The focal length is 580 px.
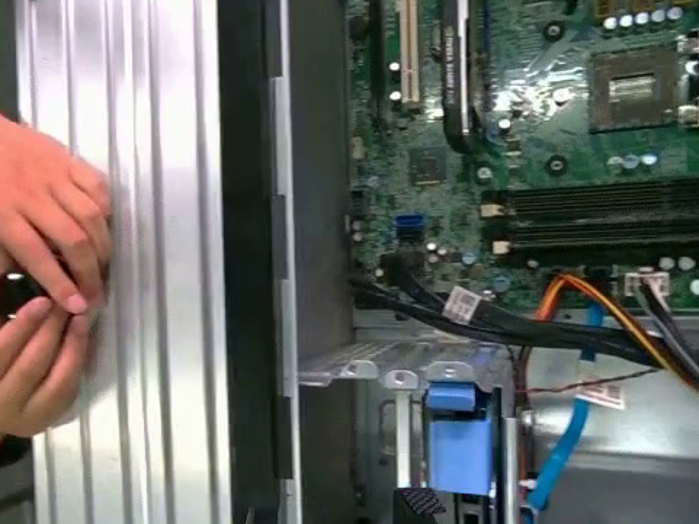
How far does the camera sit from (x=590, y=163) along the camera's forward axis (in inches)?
13.13

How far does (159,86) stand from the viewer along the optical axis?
372mm

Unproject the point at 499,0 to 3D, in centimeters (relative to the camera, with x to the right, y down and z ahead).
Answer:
(8.6, -15.1, 34.7)

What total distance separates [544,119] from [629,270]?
0.316ft

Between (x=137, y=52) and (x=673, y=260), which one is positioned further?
(x=137, y=52)

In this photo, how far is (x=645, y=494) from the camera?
1.114 ft

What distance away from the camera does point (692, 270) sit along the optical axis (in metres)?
0.322

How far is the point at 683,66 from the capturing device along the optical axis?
0.324m

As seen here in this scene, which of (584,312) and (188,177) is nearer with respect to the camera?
(584,312)

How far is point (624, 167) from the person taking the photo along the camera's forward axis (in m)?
0.330

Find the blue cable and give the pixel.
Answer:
[563,446]

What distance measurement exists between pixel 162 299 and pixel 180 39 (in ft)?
0.545

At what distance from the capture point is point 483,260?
34.2 centimetres

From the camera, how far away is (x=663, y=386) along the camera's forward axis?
1.115ft

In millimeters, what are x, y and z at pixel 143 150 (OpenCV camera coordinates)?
(-133, -72, 365)

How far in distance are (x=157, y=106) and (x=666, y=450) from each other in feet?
1.220

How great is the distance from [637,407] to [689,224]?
0.354 ft
